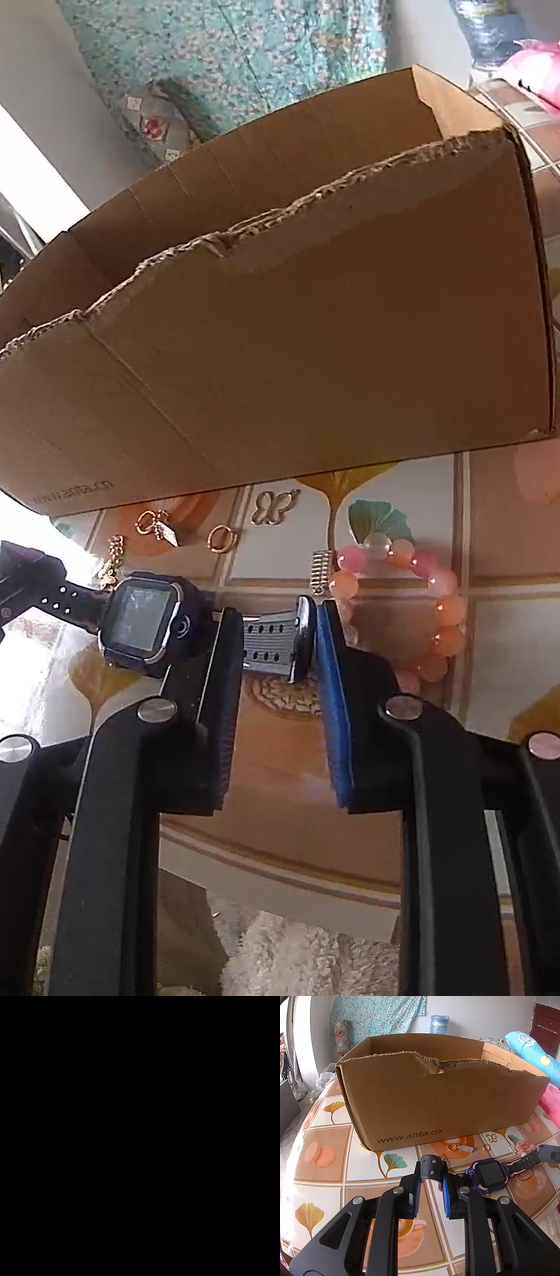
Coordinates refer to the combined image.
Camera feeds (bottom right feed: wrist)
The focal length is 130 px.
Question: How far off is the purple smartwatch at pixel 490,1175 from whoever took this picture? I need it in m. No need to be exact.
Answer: 0.13 m

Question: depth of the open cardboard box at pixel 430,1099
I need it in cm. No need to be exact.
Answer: 12 cm

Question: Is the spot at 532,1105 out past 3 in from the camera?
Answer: yes

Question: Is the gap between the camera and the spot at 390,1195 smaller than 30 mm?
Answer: no

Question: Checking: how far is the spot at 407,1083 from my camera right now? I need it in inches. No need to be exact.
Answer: 4 in

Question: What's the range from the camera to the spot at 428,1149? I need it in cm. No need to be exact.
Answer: 17 cm

